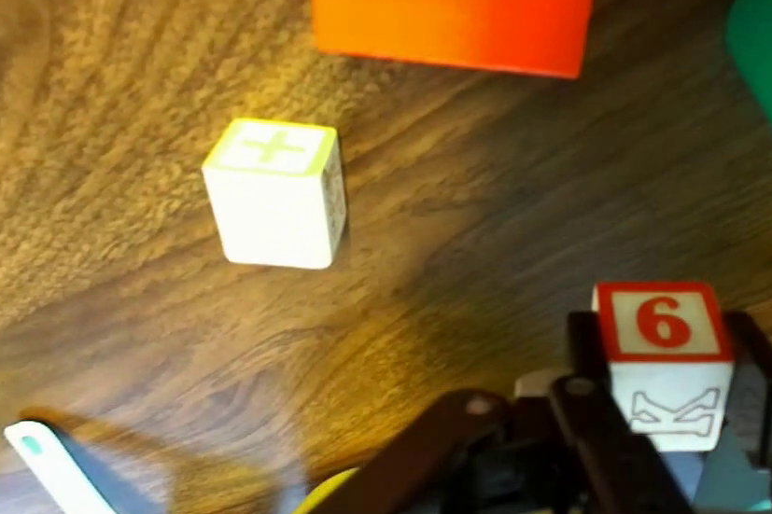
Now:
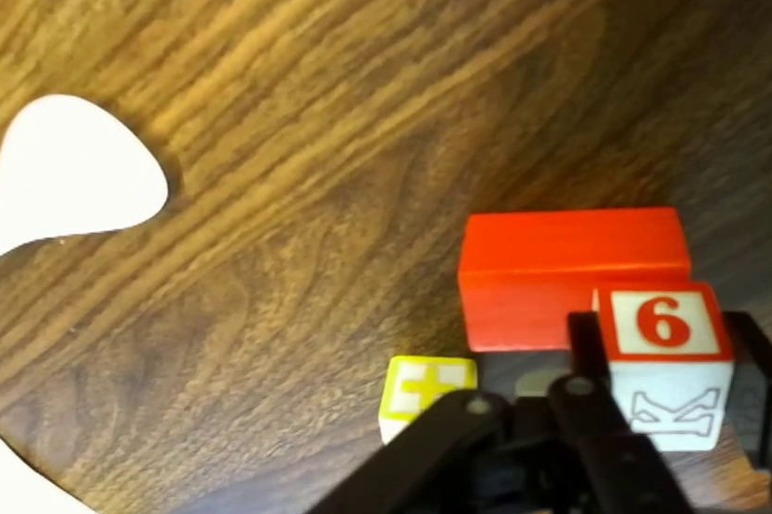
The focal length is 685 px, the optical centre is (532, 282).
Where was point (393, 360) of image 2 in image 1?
[235, 122]
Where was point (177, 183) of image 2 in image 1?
out of view
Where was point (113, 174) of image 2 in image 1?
out of view
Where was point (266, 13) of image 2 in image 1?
out of view
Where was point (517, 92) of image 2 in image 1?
out of view
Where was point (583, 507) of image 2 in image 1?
on the gripper
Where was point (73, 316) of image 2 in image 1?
out of view
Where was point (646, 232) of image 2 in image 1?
out of view
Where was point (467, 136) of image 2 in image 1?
out of view
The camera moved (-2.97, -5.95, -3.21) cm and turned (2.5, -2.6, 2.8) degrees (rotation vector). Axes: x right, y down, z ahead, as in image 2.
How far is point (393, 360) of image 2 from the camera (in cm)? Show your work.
Match in image 1: (235, 122)
Lens distortion: small
Corrected for the turn = (235, 122) rotated by (-2.5, 2.6, -2.8) degrees = (267, 169)
Shift in y = 169 - 360 = -191 px
Pixels from centre = 169 - 282 = -113 px
Depth = (focal length * move down - pixels from centre * move ahead) / shift = (685 * (-5.95) - (-113) * (-3.21)) / (-191) = (-4075.75 - 362.73) / (-191) = -4438.48 / (-191) = 23.2 cm
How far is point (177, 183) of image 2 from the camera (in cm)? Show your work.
Match in image 1: out of view, so can't triangulate
Depth by eye ≈ 19.2 cm
